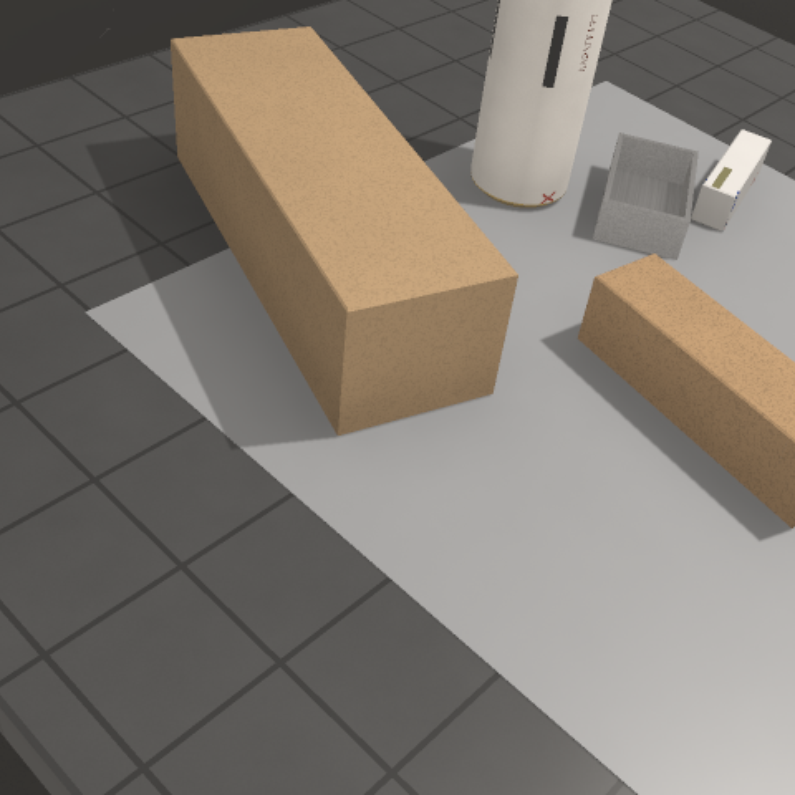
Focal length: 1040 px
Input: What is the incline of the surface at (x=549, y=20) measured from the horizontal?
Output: about 90 deg
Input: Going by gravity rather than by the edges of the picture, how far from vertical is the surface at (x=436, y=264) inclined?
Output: about 90 deg
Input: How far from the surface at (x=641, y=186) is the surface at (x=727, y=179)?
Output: about 48 millimeters
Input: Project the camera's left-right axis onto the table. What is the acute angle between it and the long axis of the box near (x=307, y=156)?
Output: about 65 deg
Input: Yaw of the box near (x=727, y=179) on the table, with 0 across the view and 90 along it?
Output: about 60 deg
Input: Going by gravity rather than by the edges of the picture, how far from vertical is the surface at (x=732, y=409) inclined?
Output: about 0 deg
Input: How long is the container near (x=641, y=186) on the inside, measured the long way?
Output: about 67 millimeters
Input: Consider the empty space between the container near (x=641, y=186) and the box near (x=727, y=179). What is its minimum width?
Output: about 4 millimeters
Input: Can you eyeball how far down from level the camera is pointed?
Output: about 44 deg
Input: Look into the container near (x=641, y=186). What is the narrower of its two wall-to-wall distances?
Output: about 39 millimeters
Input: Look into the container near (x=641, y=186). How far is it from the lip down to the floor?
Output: about 21 millimeters
